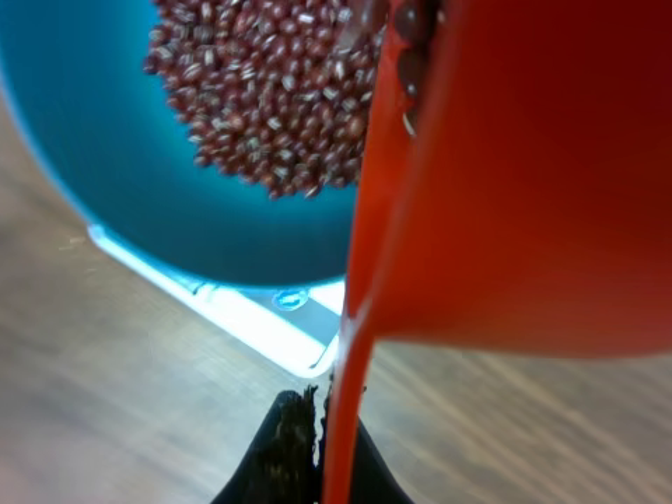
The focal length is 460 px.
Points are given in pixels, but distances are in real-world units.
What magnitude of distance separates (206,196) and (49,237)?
0.163 meters

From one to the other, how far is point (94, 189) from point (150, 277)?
0.107 m

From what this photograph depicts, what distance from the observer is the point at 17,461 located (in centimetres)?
32.9

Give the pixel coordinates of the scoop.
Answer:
[552,182]

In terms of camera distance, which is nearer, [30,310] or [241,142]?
[241,142]

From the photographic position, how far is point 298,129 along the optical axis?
0.564ft

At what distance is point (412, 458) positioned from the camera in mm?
253

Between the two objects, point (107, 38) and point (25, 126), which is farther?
point (107, 38)

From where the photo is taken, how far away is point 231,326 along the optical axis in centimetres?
24.3

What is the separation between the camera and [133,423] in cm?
29.4

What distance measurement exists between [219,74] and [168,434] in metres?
0.228

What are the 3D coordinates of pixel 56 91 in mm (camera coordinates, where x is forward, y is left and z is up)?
(151, 95, 55)

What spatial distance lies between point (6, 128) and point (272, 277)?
0.237 m

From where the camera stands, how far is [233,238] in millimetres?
160

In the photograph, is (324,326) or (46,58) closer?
(46,58)

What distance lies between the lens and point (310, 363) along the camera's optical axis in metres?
0.236

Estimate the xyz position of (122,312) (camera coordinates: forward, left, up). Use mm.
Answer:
(276, 132, -38)

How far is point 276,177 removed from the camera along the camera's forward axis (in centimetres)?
18.1
